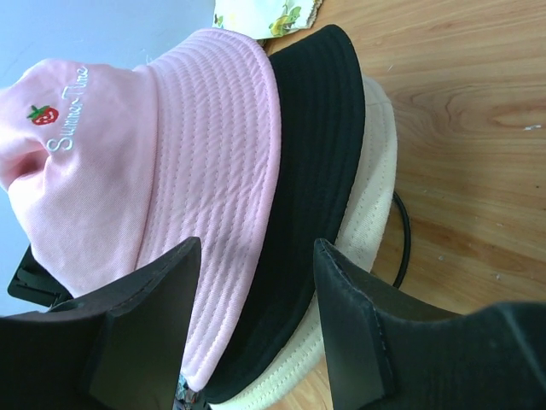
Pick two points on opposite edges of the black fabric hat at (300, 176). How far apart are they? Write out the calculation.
True span ≈ 19.7 cm
Opposite edges: (261, 372), (331, 25)
Apparent span = sqrt((331 - 261)^2 + (372 - 25)^2) = 354 px
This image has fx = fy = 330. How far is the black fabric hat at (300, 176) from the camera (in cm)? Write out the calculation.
Distance = focal length * true span / apparent span = 330 * 19.7 / 354 = 18.4 cm
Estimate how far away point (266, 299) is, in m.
0.162
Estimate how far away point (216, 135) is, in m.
0.157
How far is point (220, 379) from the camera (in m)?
0.172
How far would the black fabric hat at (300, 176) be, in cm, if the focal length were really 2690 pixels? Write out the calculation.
Distance = focal length * true span / apparent span = 2690 * 19.7 / 354 = 149.7 cm
